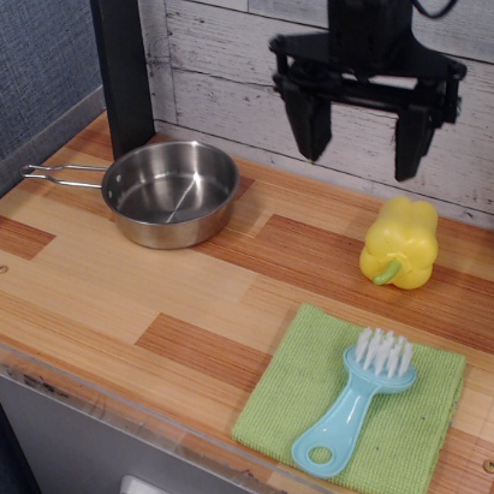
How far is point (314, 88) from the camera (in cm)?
39.0
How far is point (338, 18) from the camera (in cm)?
34.6
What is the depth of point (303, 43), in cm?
38.1
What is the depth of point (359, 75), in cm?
36.0
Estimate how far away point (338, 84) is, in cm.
38.4
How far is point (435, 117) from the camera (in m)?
0.368
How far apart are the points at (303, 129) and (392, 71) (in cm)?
6.4
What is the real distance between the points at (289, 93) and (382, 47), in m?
0.059
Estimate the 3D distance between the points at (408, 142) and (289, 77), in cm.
7.2
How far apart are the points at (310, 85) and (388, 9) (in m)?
0.061
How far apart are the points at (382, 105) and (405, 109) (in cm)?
1.8
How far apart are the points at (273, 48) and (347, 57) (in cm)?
4.5
